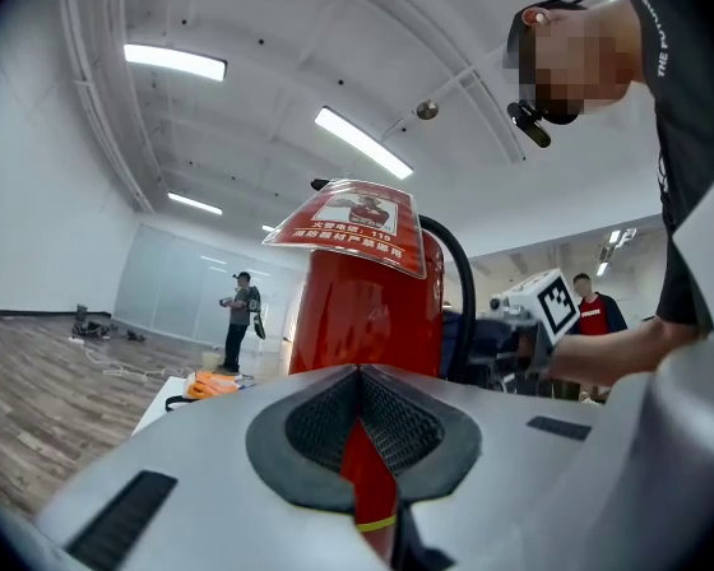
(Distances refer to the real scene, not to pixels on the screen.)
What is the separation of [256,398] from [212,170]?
5174 millimetres

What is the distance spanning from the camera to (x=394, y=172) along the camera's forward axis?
2.01 m

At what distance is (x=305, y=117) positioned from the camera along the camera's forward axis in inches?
86.93

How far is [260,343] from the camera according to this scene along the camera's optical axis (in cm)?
476.6

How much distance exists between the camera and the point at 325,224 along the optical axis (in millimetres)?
124

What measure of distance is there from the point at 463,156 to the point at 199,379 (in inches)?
141.37

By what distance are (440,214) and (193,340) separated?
597.1 cm

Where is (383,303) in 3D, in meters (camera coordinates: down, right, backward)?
(0.013, 0.018, -0.130)

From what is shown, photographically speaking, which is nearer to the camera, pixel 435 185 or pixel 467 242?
pixel 467 242

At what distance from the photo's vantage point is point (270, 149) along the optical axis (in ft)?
9.12

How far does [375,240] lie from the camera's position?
0.386ft

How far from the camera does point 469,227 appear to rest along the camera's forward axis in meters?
2.55

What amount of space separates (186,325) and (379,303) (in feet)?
18.05

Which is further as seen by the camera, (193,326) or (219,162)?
(193,326)

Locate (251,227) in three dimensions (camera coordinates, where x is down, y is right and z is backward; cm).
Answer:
(-158.1, -293.0, -480.4)

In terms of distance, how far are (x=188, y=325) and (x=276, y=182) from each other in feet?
13.00

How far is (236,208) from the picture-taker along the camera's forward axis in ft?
14.69

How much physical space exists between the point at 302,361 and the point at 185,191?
19.914 ft

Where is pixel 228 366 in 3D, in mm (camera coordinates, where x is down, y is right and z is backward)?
(1397, -2147, -2801)

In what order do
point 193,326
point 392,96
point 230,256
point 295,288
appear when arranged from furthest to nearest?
point 295,288 > point 230,256 > point 193,326 > point 392,96

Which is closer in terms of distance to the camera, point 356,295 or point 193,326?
point 356,295

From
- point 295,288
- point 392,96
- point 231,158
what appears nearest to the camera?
point 392,96

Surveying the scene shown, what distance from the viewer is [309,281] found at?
15.4 centimetres
